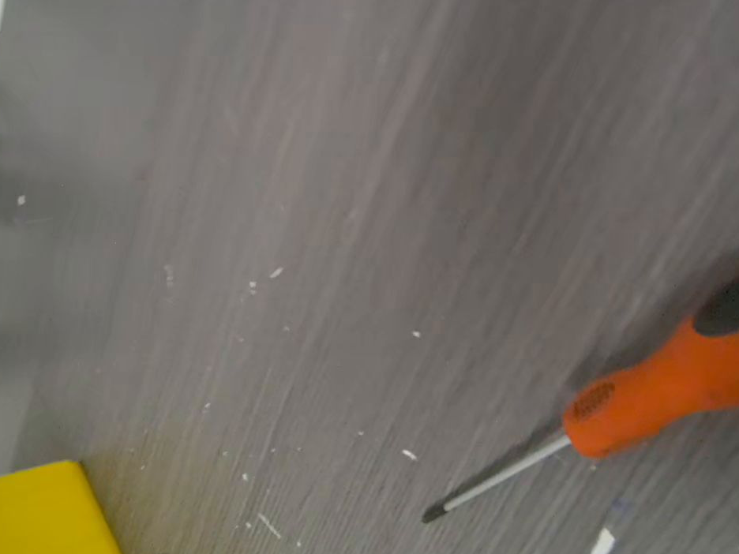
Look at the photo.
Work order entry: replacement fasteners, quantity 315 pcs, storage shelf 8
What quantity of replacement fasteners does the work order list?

The work order lists 315 pcs.

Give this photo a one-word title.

Screwdriver

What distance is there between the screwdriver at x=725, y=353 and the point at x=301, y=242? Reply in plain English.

roughly 0.166 m

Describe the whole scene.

A screwdriver with an orange and black handle lies on a grey, wood-grained surface, its dark tip pointing toward the lower left. Small white flecks are scattered over the surface, and part of a bright yellow object shows in the bottom-left corner.

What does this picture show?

It shows an orange-handled screwdriver on a grey wood-grain surface dotted with small white bits, with a yellow object partly in view at the corner.

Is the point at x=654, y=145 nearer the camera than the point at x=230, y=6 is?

yep

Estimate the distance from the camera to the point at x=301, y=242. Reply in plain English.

0.233 m from the camera.

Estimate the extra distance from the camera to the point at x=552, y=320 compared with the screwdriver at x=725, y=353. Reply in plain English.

Looks like 0.044 m.

